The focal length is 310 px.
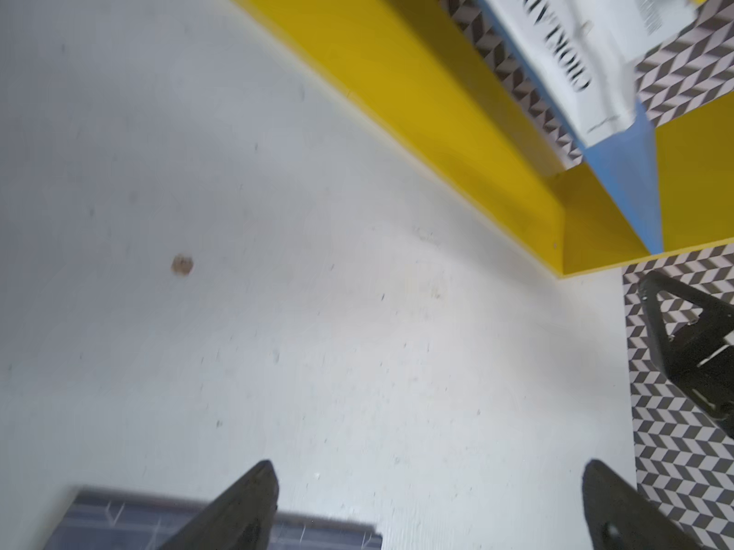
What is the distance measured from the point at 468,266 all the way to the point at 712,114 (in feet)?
1.181

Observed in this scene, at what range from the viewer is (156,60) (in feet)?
0.764

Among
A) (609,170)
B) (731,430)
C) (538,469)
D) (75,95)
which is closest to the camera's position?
(731,430)

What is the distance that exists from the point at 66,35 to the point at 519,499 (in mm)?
538

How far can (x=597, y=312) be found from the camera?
55.9cm

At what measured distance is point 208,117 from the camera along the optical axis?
0.243 metres

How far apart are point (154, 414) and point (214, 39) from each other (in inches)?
9.71

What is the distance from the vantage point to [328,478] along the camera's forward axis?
23.3cm

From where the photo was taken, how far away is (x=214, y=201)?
0.233 m

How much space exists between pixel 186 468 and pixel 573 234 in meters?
0.554

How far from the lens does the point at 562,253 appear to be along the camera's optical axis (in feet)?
1.551

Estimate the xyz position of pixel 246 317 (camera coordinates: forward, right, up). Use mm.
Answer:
(227, -81, -29)

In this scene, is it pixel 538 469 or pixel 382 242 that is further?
pixel 538 469

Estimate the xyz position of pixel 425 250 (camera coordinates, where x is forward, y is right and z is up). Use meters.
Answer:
(0.329, 0.066, 0.023)

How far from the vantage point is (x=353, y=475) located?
244 mm

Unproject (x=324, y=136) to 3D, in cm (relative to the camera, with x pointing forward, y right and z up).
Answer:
(29.0, -3.5, 11.5)

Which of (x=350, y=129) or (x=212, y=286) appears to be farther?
(x=350, y=129)

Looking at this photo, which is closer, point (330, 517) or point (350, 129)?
point (330, 517)

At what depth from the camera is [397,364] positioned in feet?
0.930

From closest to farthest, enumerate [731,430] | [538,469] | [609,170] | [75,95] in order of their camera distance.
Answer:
[731,430], [75,95], [609,170], [538,469]

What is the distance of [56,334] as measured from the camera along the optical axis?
0.595ft

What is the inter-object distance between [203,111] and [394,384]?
248 mm

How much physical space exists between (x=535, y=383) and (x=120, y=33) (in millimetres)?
512
